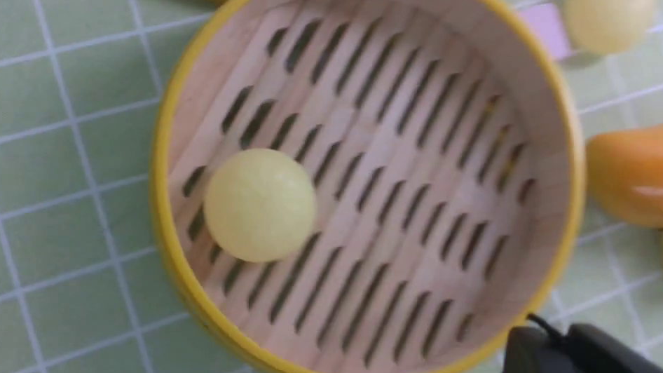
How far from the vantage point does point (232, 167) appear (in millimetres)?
295

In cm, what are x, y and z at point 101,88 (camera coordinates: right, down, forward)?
(-12.4, -5.3, 34.0)

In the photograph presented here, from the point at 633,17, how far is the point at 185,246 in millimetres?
330

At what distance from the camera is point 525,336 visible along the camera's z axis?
0.362 feet

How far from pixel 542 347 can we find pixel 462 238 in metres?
0.25

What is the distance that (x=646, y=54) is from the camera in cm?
46.6

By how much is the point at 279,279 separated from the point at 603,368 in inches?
9.24

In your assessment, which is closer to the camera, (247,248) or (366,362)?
(247,248)

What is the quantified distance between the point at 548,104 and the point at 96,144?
9.60 inches

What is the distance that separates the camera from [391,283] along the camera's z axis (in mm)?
333

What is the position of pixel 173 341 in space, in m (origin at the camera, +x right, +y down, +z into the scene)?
(-0.083, 0.082, 0.327)

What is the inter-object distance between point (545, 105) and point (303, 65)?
0.13 meters

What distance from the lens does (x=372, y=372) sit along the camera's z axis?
1.054 feet

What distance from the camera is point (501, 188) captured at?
366mm

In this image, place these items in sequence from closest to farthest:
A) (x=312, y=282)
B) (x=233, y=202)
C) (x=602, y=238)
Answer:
(x=233, y=202)
(x=312, y=282)
(x=602, y=238)

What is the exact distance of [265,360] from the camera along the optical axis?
0.28 meters

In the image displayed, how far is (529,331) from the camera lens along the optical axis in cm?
11.2

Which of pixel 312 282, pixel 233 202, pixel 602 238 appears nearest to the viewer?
pixel 233 202

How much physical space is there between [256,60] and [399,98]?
83 millimetres

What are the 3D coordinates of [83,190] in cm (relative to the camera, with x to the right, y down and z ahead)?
(-13.0, 0.2, 32.9)

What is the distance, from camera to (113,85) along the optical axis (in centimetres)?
34.3

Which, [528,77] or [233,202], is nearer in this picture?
[233,202]
